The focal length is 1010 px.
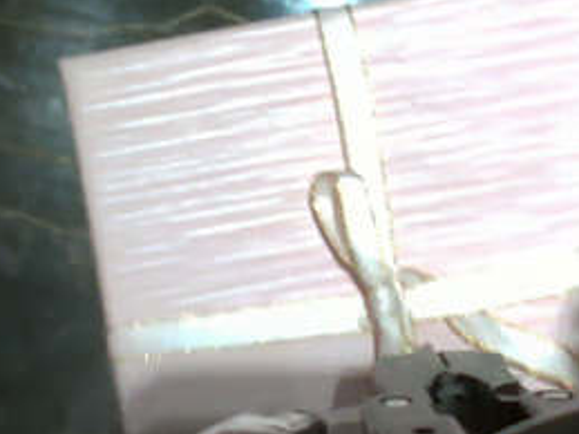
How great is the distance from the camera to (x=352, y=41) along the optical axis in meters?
0.264

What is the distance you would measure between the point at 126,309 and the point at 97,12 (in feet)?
0.304

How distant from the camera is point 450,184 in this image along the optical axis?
26.4cm

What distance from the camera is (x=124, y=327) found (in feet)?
0.858

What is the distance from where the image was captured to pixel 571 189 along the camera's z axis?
26.5 centimetres

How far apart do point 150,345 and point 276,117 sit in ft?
0.220

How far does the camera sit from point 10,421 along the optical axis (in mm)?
292

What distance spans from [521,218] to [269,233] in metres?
0.065

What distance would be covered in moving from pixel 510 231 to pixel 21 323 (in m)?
0.141

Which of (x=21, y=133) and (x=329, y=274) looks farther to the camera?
(x=21, y=133)

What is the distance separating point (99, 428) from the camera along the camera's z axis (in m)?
0.293

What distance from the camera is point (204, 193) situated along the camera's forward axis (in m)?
0.262

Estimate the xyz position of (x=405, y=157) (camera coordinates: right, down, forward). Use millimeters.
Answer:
(30, -15, 263)

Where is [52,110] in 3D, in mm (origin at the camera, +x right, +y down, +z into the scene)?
(-70, -31, 295)

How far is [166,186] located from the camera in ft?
0.861

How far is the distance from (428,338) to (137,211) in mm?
82

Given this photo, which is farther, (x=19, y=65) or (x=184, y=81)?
(x=19, y=65)

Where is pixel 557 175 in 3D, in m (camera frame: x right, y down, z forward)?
(0.070, -0.011, 0.264)

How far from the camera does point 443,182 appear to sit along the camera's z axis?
0.865 ft

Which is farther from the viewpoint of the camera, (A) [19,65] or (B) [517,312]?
(A) [19,65]

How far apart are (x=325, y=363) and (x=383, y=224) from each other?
3.8cm
